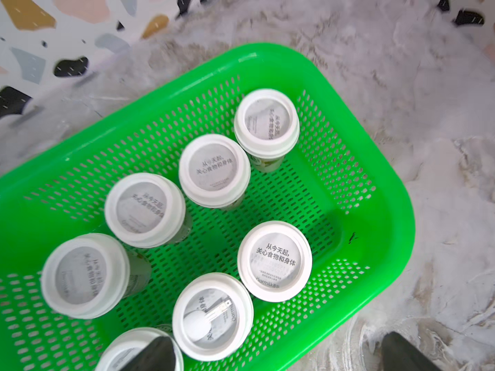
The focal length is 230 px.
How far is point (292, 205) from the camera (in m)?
0.301
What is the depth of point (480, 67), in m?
0.359
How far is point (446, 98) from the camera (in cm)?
34.7
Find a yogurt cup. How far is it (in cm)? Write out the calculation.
Pixel: (92, 272)
Edges: (70, 240), (113, 306)
Size in pixels = sqrt((113 - 70)^2 + (306 - 240)^2) = 79 px
Actual size ≈ 6.8 cm
Depth = focal length * actual size / size in pixels = 230 * 6.8 / 79 = 19.8 cm
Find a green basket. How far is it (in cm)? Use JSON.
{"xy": [334, 191], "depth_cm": 27.8}
